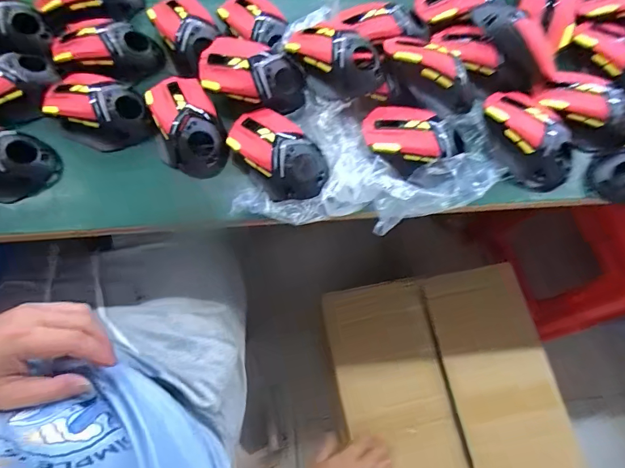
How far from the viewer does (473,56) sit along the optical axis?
44.3cm

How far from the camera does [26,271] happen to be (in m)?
0.571

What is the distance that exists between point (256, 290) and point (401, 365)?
60.1 centimetres

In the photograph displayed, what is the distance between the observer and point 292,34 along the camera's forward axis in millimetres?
450

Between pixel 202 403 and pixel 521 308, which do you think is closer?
pixel 202 403

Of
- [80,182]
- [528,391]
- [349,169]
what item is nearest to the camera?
[349,169]

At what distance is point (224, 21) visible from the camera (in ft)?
1.541

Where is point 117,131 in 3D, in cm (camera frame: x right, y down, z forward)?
(-21.4, -11.3, 43.8)

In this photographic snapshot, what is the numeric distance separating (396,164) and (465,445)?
20.31 inches

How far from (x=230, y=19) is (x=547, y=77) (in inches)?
14.41

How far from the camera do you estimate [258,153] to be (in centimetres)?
40.8

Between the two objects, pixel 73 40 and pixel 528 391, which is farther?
pixel 528 391

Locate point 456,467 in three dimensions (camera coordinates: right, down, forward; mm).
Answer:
(231, 373, 638)

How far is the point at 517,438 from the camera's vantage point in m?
0.651

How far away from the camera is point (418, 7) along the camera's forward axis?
49.0 cm

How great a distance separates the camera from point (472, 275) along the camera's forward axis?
0.730 meters

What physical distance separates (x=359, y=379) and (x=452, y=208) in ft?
1.200

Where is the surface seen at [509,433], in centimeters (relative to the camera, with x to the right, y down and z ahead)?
(32.4, 32.7, 65.5)

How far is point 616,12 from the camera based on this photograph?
47.1 cm

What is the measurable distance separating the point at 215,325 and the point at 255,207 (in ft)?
0.606

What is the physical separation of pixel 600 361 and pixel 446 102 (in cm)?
102.8

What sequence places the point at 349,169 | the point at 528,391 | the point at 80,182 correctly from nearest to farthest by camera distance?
1. the point at 349,169
2. the point at 80,182
3. the point at 528,391

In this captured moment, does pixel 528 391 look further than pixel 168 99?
Yes
